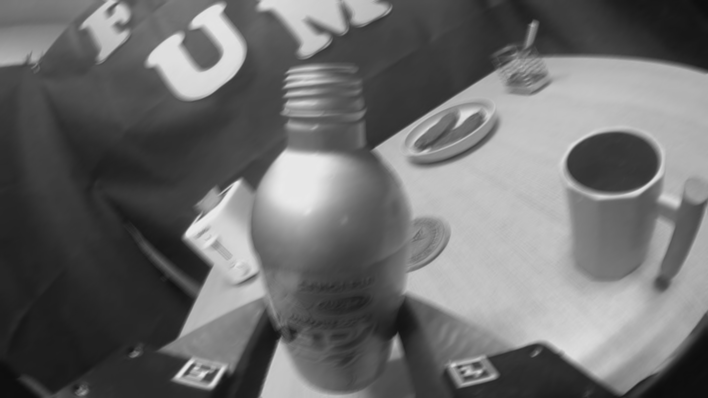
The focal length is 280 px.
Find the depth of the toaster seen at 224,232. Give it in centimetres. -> 43 centimeters.
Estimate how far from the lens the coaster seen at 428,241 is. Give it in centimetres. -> 32 centimeters.
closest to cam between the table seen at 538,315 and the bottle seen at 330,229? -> The bottle.
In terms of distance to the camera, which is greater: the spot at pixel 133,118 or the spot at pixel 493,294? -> The spot at pixel 133,118.
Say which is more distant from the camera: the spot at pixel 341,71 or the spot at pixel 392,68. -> The spot at pixel 392,68.
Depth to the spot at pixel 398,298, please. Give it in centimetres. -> 11 centimeters.
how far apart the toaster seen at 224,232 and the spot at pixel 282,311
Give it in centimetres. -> 37 centimeters.
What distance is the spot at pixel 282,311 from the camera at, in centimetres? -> 10 centimeters.
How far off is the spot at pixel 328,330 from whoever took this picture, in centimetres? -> 10 centimeters.
